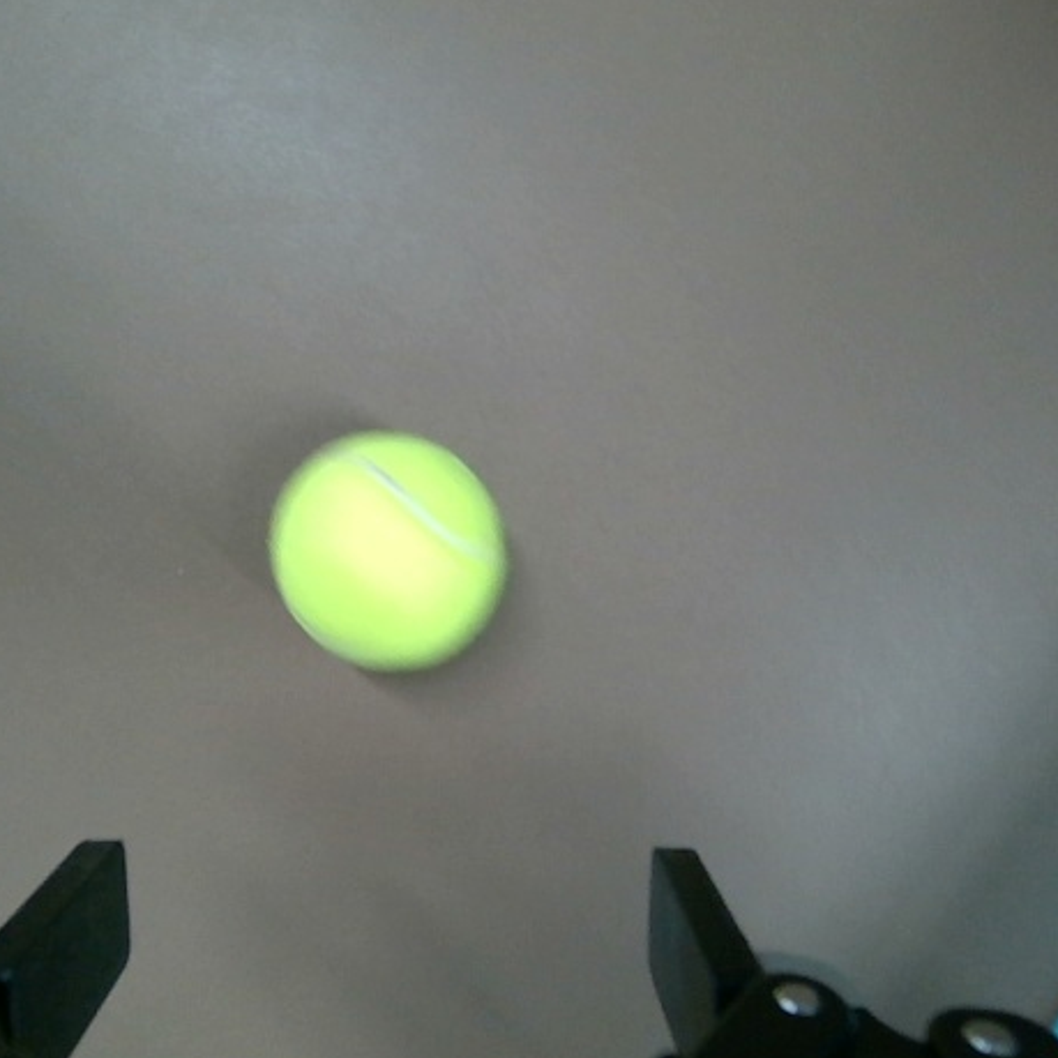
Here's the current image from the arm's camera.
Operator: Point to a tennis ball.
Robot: x=390, y=552
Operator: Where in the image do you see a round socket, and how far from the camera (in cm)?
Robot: I don't see the round socket anywhere in the frame.
